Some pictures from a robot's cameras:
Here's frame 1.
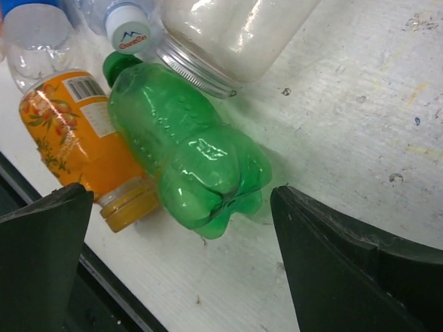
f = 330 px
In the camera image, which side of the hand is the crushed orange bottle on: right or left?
left
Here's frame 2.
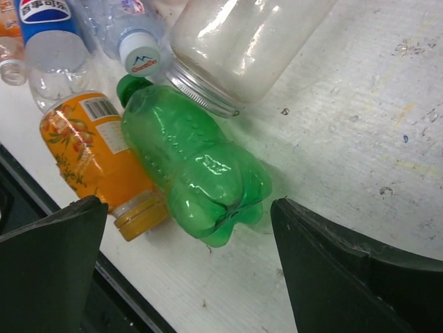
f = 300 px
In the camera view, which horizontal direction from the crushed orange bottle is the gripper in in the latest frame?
right
